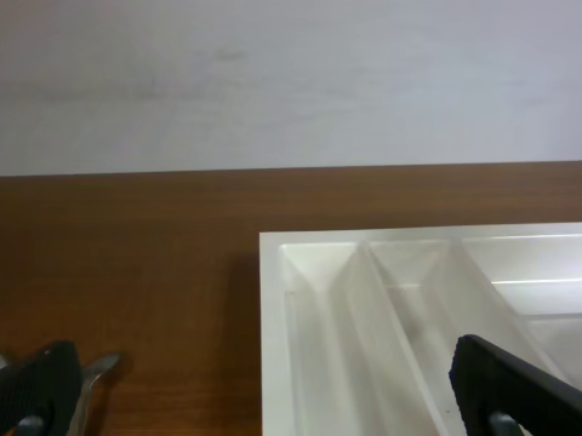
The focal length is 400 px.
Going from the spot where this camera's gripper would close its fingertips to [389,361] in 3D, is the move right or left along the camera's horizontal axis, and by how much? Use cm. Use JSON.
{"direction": "right", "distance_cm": 7.3}

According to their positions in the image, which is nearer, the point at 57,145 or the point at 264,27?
the point at 264,27

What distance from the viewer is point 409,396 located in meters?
0.243

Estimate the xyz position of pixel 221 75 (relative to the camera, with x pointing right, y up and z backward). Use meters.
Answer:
(-0.096, 0.196, -0.537)

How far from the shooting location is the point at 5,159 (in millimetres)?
561

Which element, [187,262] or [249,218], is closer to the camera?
[187,262]

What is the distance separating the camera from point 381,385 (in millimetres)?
279

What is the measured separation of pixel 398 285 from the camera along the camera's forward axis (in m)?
0.374

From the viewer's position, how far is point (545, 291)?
37.4 cm

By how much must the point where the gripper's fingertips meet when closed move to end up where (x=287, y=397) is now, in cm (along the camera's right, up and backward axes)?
(0.4, -6.6, -12.4)

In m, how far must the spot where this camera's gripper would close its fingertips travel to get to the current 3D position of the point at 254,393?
0.203

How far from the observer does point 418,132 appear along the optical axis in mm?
602

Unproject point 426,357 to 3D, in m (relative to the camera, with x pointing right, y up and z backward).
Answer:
(0.104, -0.108, -0.308)

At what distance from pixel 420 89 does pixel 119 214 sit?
1.466 ft

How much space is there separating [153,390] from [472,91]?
1.842ft

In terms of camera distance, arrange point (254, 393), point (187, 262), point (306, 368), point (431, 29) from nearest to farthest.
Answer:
point (254, 393), point (306, 368), point (187, 262), point (431, 29)

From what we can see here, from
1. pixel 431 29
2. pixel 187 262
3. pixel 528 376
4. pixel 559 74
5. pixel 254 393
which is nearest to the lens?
pixel 528 376

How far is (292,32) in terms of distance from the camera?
0.520 metres

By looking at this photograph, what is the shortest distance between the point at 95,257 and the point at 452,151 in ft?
1.725

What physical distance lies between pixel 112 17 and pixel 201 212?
0.909 ft

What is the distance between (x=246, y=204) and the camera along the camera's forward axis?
1.683 ft

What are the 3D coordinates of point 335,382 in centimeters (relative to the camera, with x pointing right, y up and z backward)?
(3.2, -12.0, -28.8)

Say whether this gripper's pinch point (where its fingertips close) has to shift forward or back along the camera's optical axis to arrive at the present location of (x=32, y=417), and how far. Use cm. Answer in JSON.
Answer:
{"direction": "back", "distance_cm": 1.9}

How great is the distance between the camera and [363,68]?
55.1 centimetres

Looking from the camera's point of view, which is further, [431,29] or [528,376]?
[431,29]

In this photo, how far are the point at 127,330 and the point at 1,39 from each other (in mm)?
439

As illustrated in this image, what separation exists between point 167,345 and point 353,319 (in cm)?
15.4
